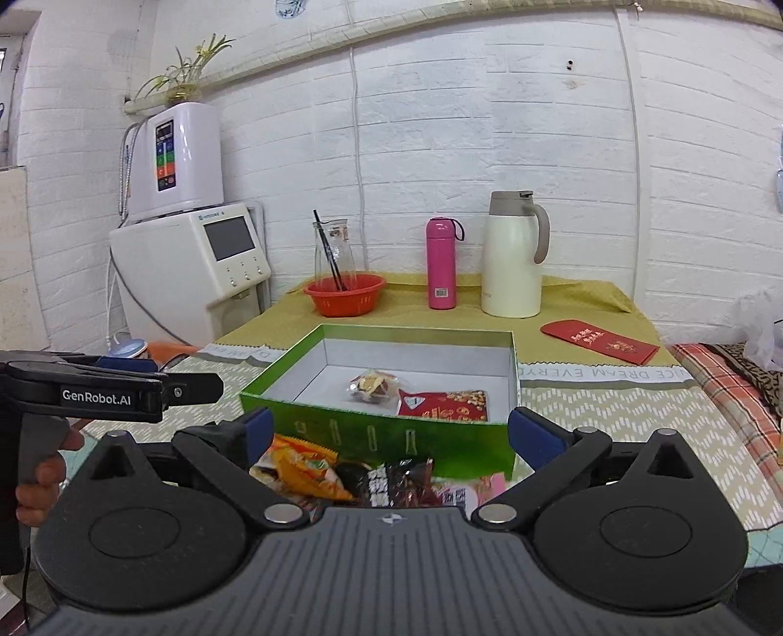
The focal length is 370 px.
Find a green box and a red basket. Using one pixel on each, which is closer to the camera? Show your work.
Green box: at (303, 387), depth ≈ 48.3 cm
Red basket: at (357, 301), depth ≈ 76.9 cm
Compare the depths: 48.3 < 76.9
Answer: green box
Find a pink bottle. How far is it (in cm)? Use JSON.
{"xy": [441, 228], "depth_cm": 76.1}
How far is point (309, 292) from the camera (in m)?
0.78
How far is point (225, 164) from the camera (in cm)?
91.6
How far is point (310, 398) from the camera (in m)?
0.47
